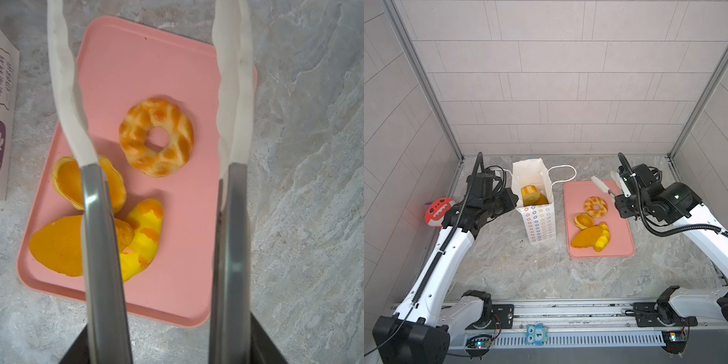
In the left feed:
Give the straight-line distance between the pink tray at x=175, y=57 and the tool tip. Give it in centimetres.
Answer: 36.9 cm
